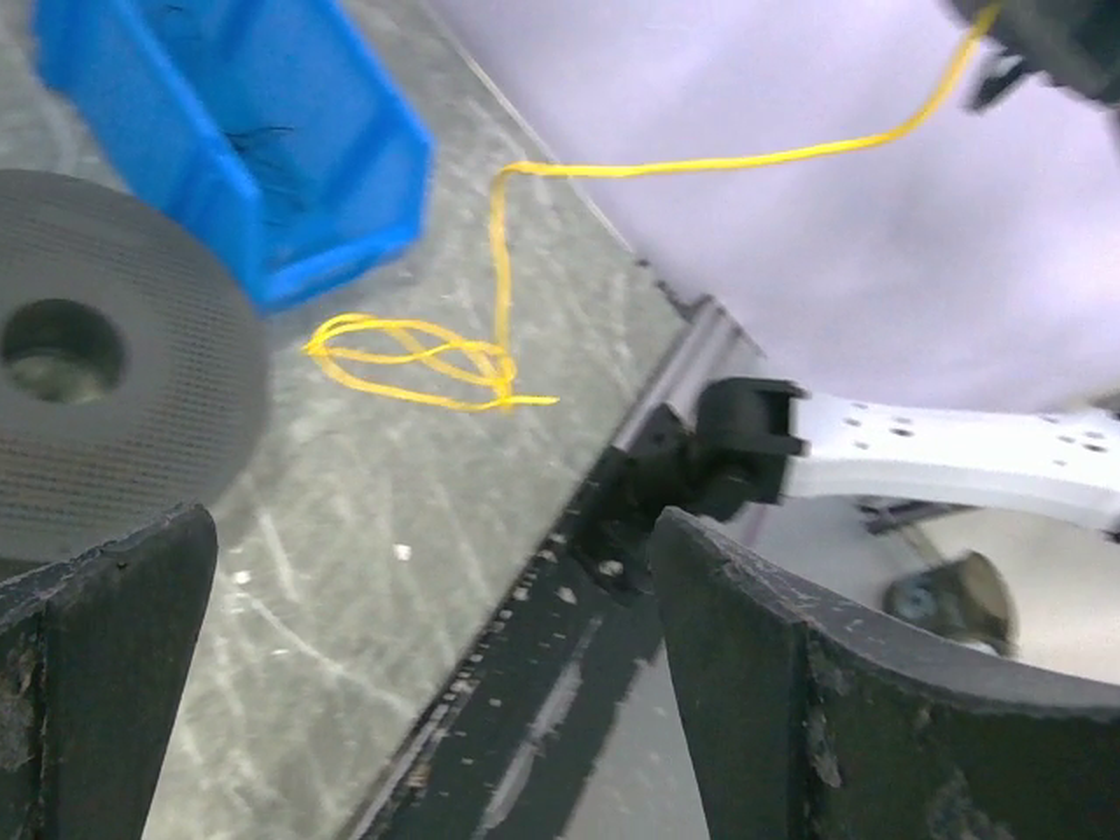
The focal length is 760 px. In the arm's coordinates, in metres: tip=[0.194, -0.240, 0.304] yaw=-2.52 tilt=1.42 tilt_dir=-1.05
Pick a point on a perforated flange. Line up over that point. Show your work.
Perforated flange: at (27, 340)
Where the gripper would land: (110, 698)
Error right in the image ~ -0.082 m
Error up in the image ~ 0.156 m
Image right, in the arm's axes = (cos(yaw), sin(yaw)) = (cos(-2.52), sin(-2.52)) = (-0.813, -0.582)
Image up, in the arm's axes = (-sin(yaw), cos(yaw)) = (0.582, -0.813)
Move = error right * image right + error up * image up = -0.082 * (-0.813, -0.582) + 0.156 * (0.582, -0.813) = (0.157, -0.079) m
Goal = tip + move = (0.194, -0.240) + (0.157, -0.079) = (0.351, -0.319) m
Distance to move = sqrt(0.157**2 + (-0.079)**2) = 0.176 m
Lined up before moving (within 0.02 m)? 0.176 >= 0.02, so no
